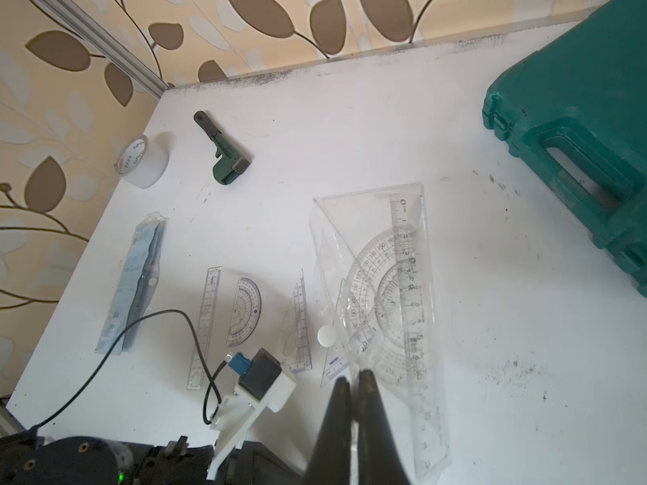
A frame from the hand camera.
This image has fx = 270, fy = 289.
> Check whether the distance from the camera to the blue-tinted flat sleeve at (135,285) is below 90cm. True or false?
true
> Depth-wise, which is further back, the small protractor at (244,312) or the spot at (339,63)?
the spot at (339,63)
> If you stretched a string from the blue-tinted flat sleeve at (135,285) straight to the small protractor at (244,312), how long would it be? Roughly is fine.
25cm
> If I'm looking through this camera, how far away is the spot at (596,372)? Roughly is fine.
21cm
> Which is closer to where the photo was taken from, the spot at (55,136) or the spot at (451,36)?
the spot at (451,36)
